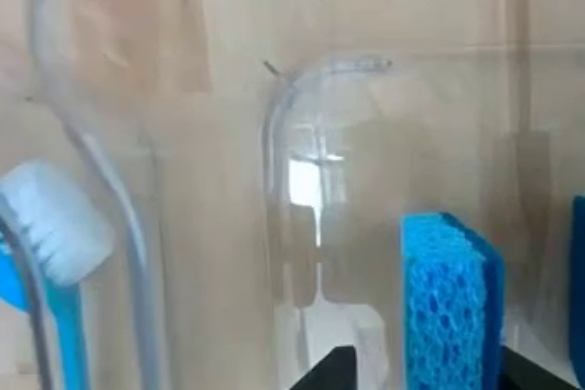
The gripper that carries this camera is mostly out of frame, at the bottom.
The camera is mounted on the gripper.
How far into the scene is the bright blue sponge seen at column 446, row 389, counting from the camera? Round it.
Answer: I'd say 3 inches.
